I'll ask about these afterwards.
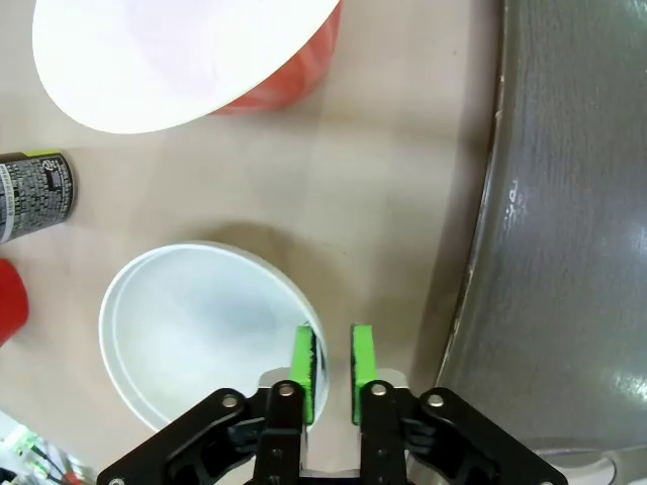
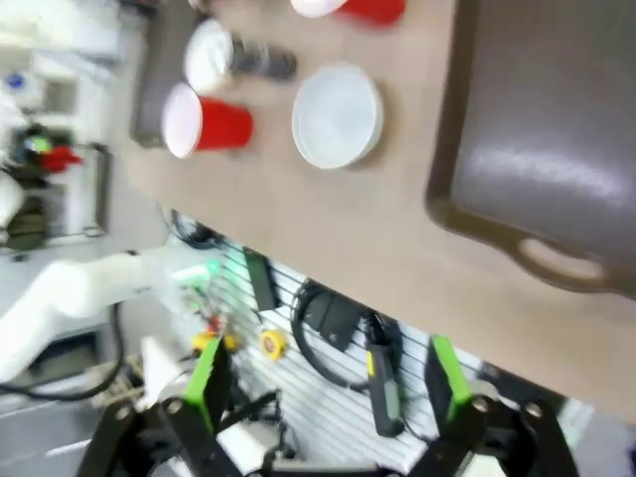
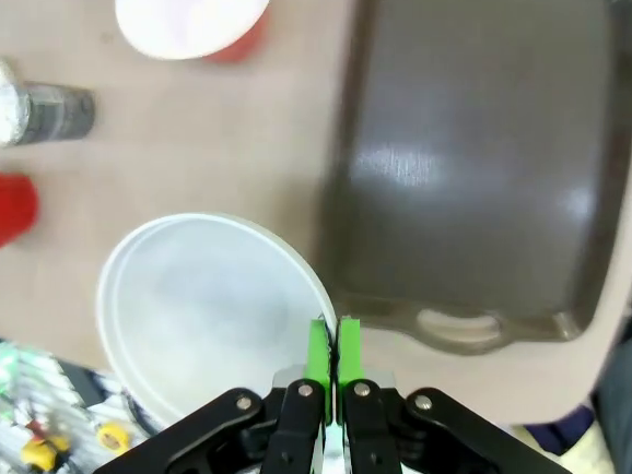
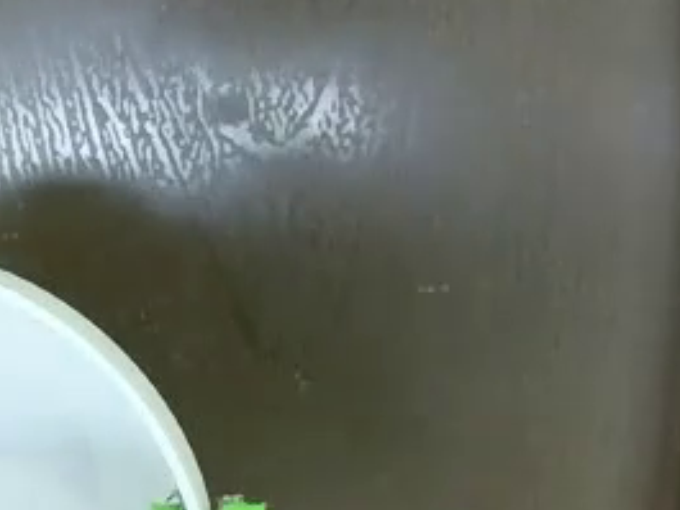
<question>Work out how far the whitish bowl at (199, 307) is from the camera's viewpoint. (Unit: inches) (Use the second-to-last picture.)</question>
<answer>7.2 inches</answer>
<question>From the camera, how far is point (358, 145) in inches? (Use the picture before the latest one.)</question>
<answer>12.7 inches</answer>
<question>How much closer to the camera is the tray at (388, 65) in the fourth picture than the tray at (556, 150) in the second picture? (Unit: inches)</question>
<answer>1.9 inches</answer>
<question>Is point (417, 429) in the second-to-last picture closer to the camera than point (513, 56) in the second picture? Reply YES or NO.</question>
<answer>YES</answer>
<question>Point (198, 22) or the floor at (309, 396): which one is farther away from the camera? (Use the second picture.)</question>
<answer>the floor at (309, 396)</answer>
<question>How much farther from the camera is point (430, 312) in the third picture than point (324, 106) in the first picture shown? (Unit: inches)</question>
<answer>7.4 inches</answer>
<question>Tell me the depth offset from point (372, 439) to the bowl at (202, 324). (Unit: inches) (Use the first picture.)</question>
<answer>4.0 inches</answer>
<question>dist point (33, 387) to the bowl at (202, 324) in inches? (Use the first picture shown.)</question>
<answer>9.7 inches</answer>
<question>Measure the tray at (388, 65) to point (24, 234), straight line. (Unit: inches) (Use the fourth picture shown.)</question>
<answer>3.9 inches</answer>
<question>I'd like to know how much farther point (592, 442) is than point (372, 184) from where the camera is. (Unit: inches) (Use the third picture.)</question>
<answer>17.3 inches</answer>
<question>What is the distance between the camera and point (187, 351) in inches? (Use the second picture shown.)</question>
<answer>39.9 inches</answer>
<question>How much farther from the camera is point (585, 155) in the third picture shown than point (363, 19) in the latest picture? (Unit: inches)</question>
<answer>3.7 inches</answer>
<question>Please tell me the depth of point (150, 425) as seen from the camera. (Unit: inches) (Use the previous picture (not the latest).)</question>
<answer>22.4 inches</answer>
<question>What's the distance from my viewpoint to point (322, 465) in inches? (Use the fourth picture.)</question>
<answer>9.5 inches</answer>
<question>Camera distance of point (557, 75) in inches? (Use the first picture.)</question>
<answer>5.6 inches</answer>
